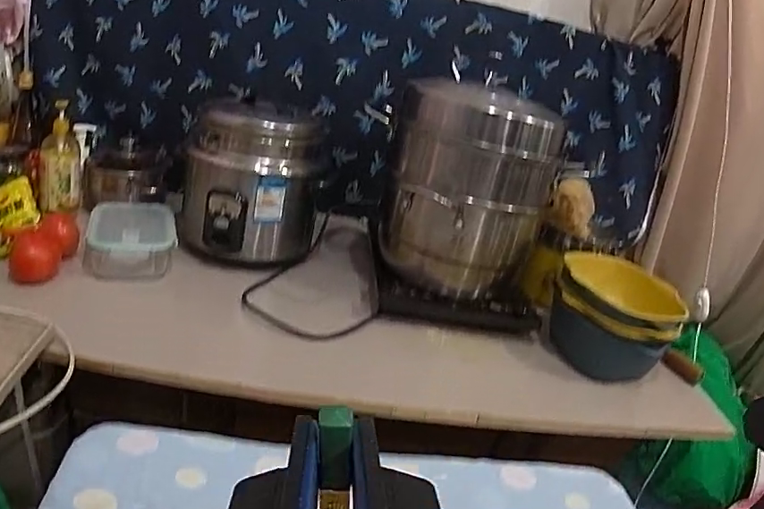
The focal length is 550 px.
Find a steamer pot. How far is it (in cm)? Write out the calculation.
Position in the image: (472, 188)
Endpoints: (448, 297), (491, 86)
Apparent size = √((491 - 448)² + (297 - 86)²) = 215 px
Physical size ≈ 33.6 cm
Depth = focal length × physical size / apparent size = 550 × 33.6 / 215 = 86.0 cm
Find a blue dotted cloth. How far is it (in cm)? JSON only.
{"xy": [156, 493], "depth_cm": 52.6}
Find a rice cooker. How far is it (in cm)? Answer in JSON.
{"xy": [253, 196], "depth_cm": 87.0}
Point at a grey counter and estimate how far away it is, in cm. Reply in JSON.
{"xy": [424, 359], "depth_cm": 78.7}
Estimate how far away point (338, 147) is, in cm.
115.3
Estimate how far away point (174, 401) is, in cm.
77.8
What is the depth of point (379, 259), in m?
0.953
